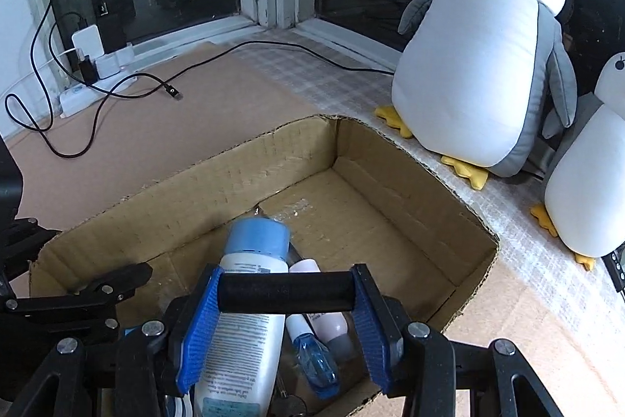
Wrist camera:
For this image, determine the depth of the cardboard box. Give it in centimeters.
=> Close to 25.0cm.
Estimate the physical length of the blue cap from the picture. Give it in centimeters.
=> 4.0cm, roughly.
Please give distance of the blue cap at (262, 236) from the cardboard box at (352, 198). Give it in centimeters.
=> Just about 9.2cm.
